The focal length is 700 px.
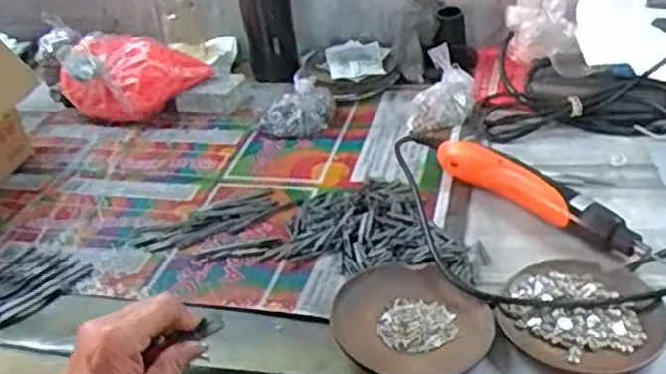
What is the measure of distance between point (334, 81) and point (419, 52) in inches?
4.43

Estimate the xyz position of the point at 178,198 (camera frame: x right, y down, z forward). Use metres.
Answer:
(-0.155, 0.012, 0.698)

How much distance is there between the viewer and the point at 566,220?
1.916 feet

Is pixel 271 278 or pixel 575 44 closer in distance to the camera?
pixel 271 278

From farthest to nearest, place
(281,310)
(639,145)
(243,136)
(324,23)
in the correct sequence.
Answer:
1. (324,23)
2. (243,136)
3. (639,145)
4. (281,310)

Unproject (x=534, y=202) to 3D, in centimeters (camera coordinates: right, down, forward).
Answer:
(17.5, 1.4, 60.8)

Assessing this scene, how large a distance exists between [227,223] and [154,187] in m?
0.116

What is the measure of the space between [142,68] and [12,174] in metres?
0.186

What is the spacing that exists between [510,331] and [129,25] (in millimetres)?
739

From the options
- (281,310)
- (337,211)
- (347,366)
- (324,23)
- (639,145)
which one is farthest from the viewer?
(324,23)

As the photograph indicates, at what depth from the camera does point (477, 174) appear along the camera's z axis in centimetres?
65.3

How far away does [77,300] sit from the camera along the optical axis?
57.8 cm

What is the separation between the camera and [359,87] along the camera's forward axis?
2.763ft

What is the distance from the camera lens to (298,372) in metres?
0.485

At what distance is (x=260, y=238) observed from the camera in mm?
631

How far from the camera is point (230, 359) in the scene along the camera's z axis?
508 millimetres

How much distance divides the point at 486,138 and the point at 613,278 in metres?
0.254

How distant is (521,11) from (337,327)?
46.9cm

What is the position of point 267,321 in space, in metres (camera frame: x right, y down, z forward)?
(-0.051, 0.105, 0.542)

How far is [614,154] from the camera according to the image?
0.689 metres

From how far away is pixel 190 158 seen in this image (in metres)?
0.763
